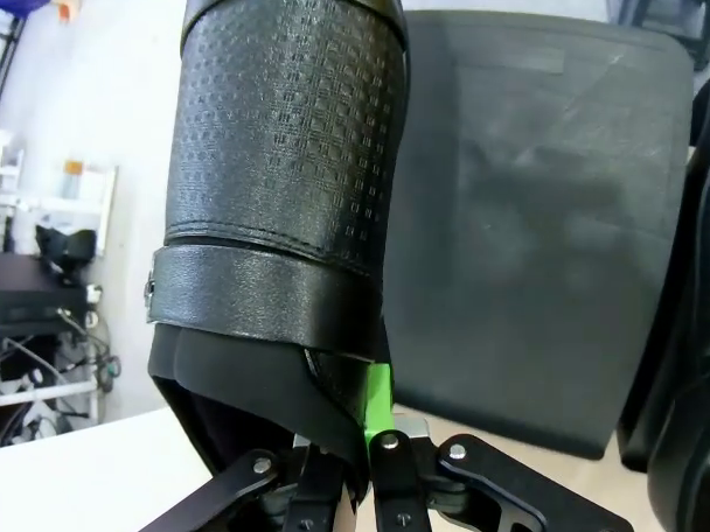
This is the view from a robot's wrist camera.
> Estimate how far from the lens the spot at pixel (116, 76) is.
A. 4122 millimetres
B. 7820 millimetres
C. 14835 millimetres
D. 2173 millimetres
D
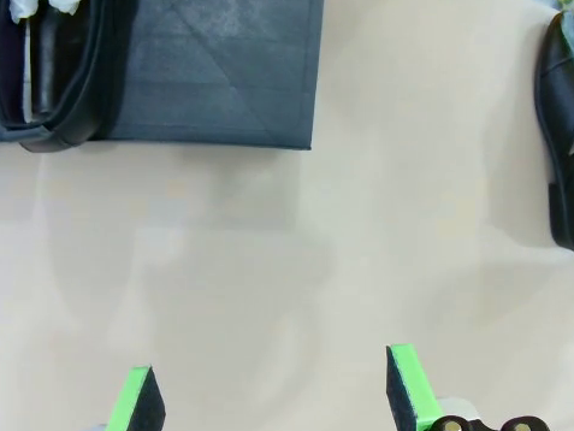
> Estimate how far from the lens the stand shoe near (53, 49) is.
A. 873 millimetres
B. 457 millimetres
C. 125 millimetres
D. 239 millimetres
D
